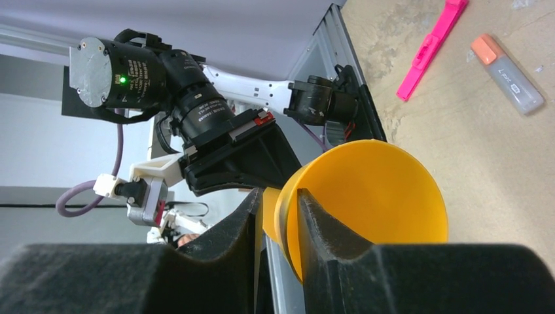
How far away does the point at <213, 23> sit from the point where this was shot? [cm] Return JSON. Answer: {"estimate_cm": 70.0}
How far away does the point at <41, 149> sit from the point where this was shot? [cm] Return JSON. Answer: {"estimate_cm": 232.5}
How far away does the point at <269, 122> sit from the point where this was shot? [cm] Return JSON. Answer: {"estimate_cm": 28.1}
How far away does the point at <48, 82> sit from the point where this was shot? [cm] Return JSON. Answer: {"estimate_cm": 256.8}
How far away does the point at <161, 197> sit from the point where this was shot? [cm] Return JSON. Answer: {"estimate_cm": 26.4}
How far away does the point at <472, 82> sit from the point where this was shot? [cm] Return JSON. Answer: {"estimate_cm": 37.8}
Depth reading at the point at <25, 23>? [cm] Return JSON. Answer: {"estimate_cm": 64.1}
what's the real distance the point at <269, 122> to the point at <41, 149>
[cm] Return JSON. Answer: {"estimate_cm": 285.1}
